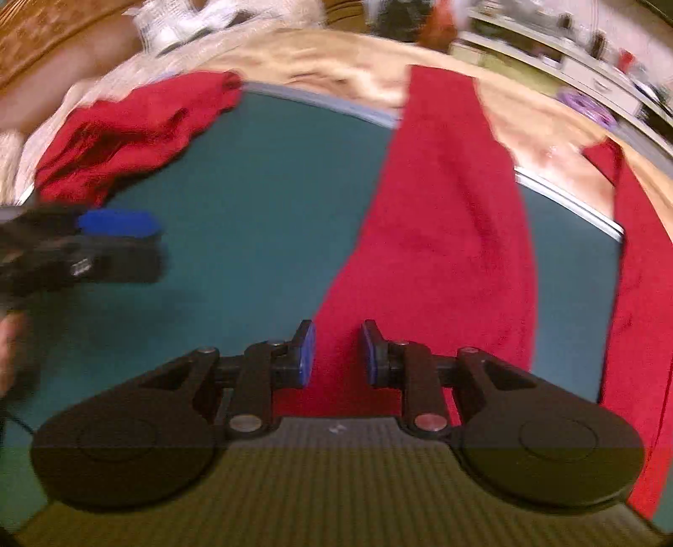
Of the point at (440, 164) and the flat red garment at (442, 236), which one is farther from the camera?
The point at (440, 164).
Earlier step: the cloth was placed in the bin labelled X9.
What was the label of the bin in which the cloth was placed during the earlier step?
X9
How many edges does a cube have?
Twelve edges
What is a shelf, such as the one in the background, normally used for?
Storing or displaying items
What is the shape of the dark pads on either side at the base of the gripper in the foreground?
The pads are rounded, roughly like flattened discs.
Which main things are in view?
Red fabric pieces, a green surface, black grippers, a shelf with items
